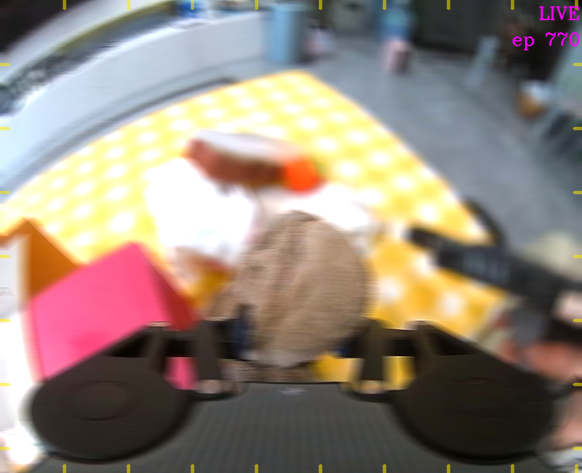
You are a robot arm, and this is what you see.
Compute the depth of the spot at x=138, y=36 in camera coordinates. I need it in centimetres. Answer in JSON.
{"value_cm": 103.1}
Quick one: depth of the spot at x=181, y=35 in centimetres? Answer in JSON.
{"value_cm": 104.0}
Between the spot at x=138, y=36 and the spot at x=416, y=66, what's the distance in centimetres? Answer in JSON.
{"value_cm": 187.9}
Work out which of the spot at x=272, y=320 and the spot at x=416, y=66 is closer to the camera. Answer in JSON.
{"value": "spot at x=272, y=320"}
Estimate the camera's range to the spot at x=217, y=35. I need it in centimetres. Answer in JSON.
{"value_cm": 115.0}
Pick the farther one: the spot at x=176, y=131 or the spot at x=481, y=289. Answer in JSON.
{"value": "spot at x=176, y=131"}
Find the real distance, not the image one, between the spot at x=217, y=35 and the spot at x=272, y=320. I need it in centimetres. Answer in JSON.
{"value_cm": 163.5}
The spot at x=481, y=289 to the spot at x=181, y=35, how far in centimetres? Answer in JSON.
{"value_cm": 162.2}
